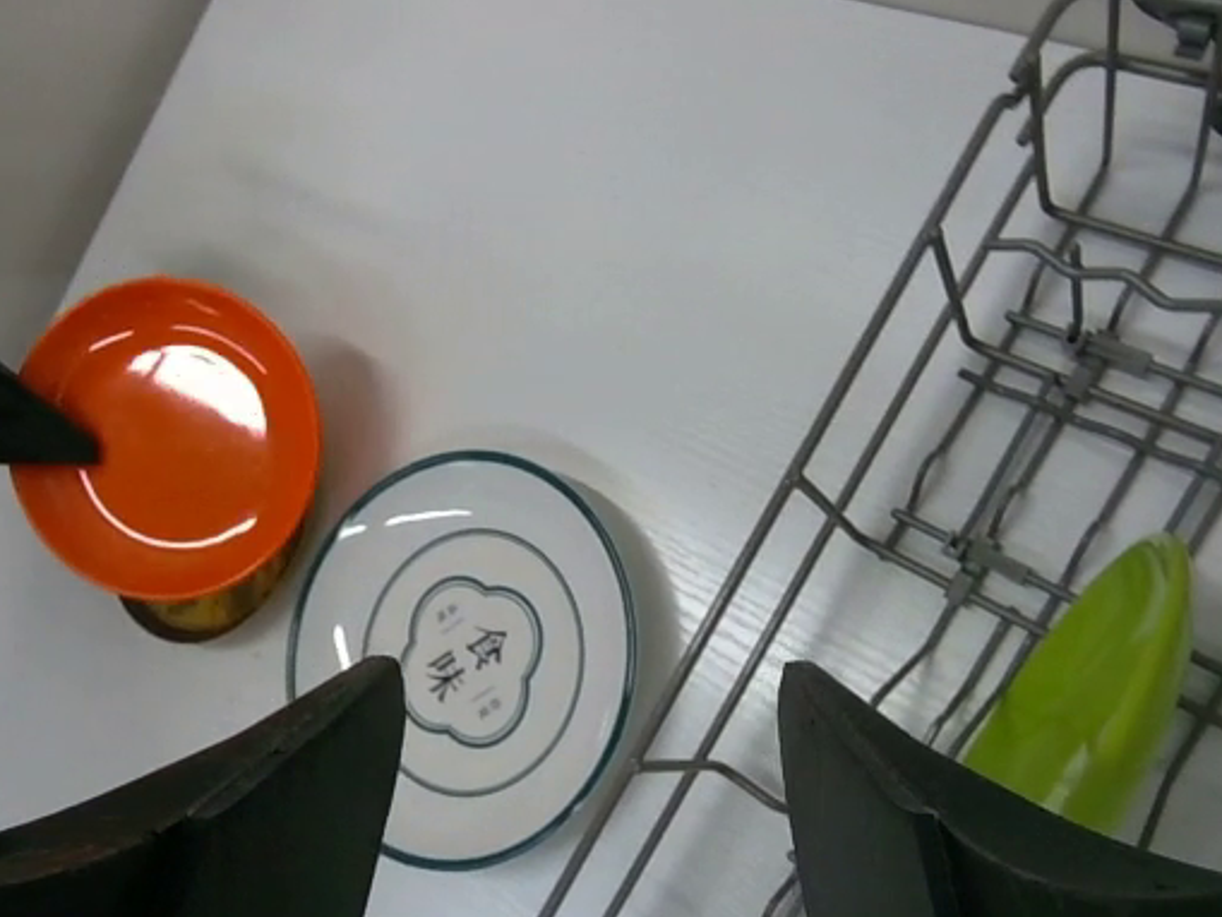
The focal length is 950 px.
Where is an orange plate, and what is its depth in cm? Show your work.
Pixel: (195, 392)
Endpoints: (153, 597), (184, 280)
Span in the image = sqrt((184 - 153)^2 + (597 - 280)^2) = 319 px
True span: about 15.5 cm
Distance from the camera = focal length * true span / span in the image = 950 * 15.5 / 319 = 46.2 cm
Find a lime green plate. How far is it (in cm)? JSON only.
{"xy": [1069, 740], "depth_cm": 22.4}
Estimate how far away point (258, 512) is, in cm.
46.8
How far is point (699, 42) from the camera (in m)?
0.44
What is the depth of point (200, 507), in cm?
47.1
